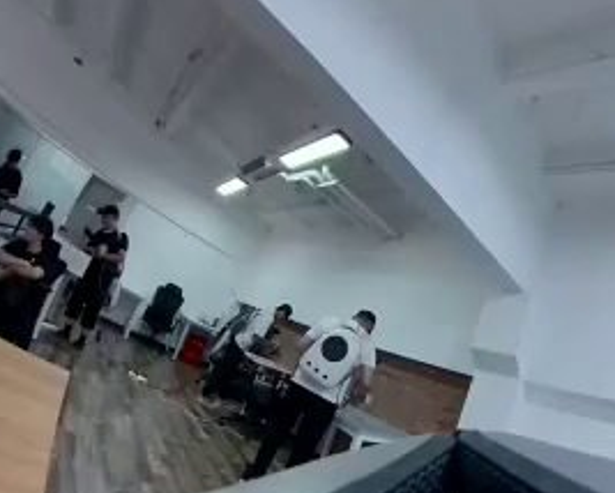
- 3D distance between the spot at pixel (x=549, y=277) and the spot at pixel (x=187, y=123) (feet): 19.5
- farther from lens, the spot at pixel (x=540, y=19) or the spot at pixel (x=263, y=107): spot at pixel (x=263, y=107)
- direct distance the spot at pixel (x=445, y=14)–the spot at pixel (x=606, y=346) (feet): 8.2
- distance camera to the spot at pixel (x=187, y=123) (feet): 20.0
